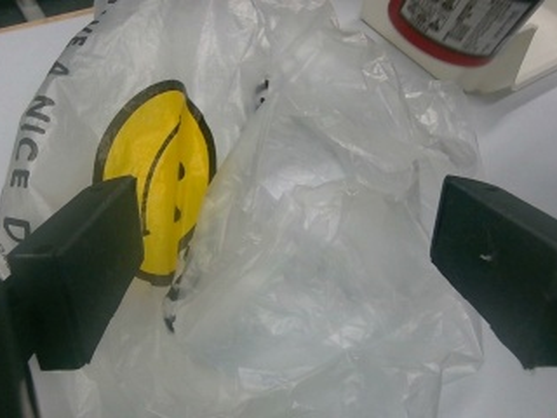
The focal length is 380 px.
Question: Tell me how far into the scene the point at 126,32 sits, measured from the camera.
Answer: 208 millimetres

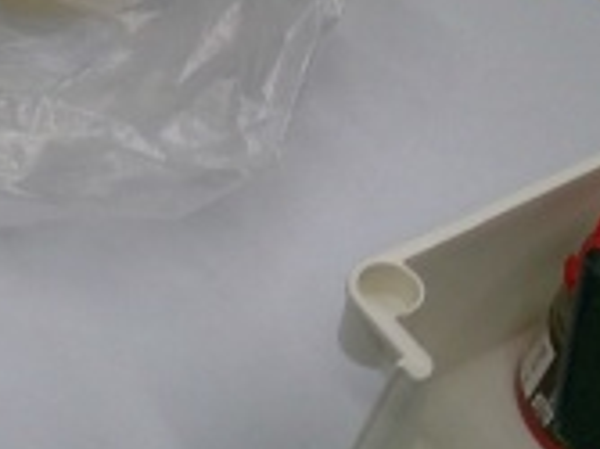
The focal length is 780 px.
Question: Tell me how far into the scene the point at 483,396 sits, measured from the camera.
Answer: 284 millimetres

